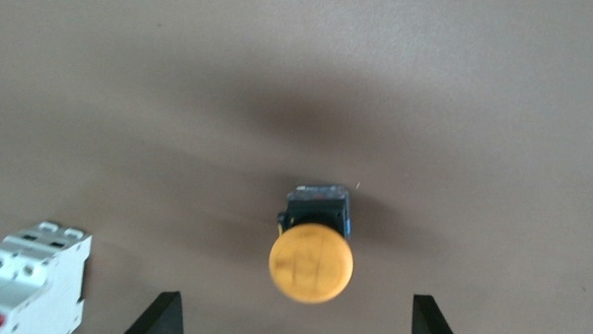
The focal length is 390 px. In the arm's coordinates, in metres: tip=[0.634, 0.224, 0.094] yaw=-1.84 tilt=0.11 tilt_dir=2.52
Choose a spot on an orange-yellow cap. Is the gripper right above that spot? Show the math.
Orange-yellow cap: at (312, 264)
Going straight down, the gripper lands at: (304, 282)
Error right in the picture: about 0.004 m
Error up in the picture: about 0.008 m
Picture right, in the arm's axes = (cos(yaw), sin(yaw)) = (cos(-1.84), sin(-1.84)) = (-0.266, -0.964)
Picture up, in the arm's axes = (-sin(yaw), cos(yaw)) = (0.964, -0.266)
Move = error right * picture right + error up * picture up = 0.004 * (-0.266, -0.964) + 0.008 * (0.964, -0.266) = (0.007, -0.006) m
New position = tip + move = (0.634, 0.224) + (0.007, -0.006) = (0.641, 0.218) m
Distance to move = sqrt(0.007^2 + (-0.006)^2) = 0.009 m
Lined up (within 0.02 m)? 0.009 < 0.02, so yes
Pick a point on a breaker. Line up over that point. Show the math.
Breaker: at (34, 289)
Going straight down, the gripper lands at: (304, 282)
Error right in the picture: about -0.158 m
Error up in the picture: about -0.024 m
Picture right, in the arm's axes = (cos(yaw), sin(yaw)) = (cos(-1.84), sin(-1.84)) = (-0.266, -0.964)
Picture up, in the arm's axes = (-sin(yaw), cos(yaw)) = (0.964, -0.266)
Move = error right * picture right + error up * picture up = -0.158 * (-0.266, -0.964) + (-0.024) * (0.964, -0.266) = (0.019, 0.159) m
New position = tip + move = (0.634, 0.224) + (0.019, 0.159) = (0.653, 0.383) m
Distance to move = sqrt(0.019^2 + 0.159^2) = 0.160 m
Lined up already (within 0.02 m)? 0.160 >= 0.02, so no
